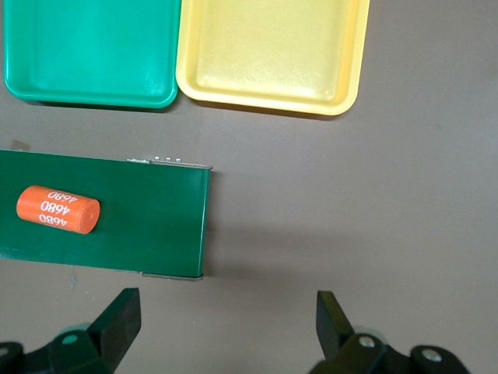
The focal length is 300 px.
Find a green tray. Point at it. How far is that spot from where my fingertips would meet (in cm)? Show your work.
Where the fingertips would meet: pixel (231, 298), depth: about 16.4 cm
Green tray: pixel (149, 230), depth: about 41.0 cm
Forward = object depth - fingertip depth = 41.0 - 16.4 = 24.6 cm
Right of the fingertips: about -12.7 cm
Down from the fingertips: about -0.3 cm
Total distance = sqrt(forward^2 + right^2 + down^2) = sqrt(24.6^2 + (-12.7)^2 + (-0.3)^2) = 27.7 cm
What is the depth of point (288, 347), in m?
0.492
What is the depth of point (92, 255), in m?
0.411
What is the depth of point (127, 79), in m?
0.458
